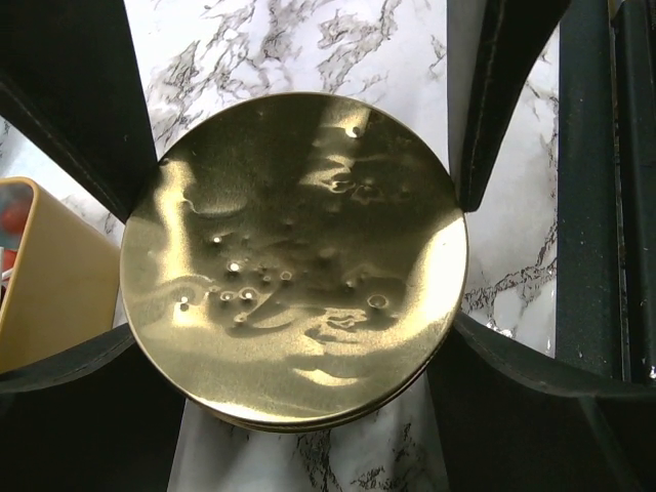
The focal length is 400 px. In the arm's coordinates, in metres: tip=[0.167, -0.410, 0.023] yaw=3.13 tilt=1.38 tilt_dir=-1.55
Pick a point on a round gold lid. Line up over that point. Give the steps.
Round gold lid: pixel (294, 251)
Going straight down, the gripper lands at: (313, 301)
Gap right in the picture ≈ 0.006 m (measured parallel to the ground, though from here the point appears left of the landing spot)
Gap up in the picture ≈ -0.012 m (measured parallel to the ground, though from here the point appears above the landing spot)
Picture right, in the arm's axes = (cos(yaw), sin(yaw)) = (cos(3.13), sin(3.13)) = (-1.000, 0.012)
Picture up, in the arm's axes = (-sin(yaw), cos(yaw)) = (-0.012, -1.000)
Move = gap right * picture right + gap up * picture up = 0.006 * (-1.000, 0.012) + (-0.012) * (-0.012, -1.000) = (-0.006, 0.012) m
New position = tip + move = (0.167, -0.410) + (-0.006, 0.012) = (0.161, -0.398) m
Length of the move = sqrt((-0.006)^2 + 0.012^2) = 0.013 m
Lined up before moving (within 0.02 m)? 0.013 < 0.02, so yes
